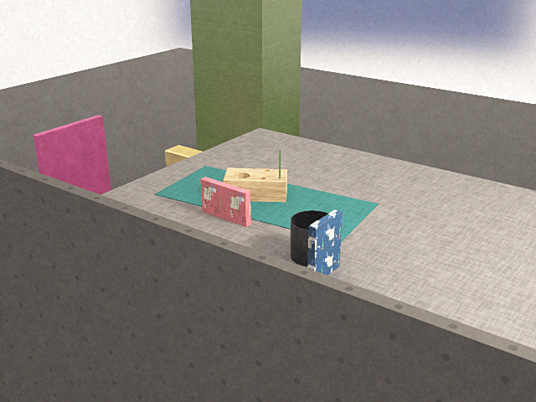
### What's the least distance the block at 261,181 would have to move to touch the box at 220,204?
2 inches

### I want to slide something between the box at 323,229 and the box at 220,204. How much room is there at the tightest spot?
9 inches

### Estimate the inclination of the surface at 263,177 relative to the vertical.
89°

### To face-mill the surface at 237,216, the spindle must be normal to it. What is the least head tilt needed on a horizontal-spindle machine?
0°

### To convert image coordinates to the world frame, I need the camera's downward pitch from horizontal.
24°

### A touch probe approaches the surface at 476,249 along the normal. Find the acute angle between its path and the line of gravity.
0°

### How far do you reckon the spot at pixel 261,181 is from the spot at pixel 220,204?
5 inches

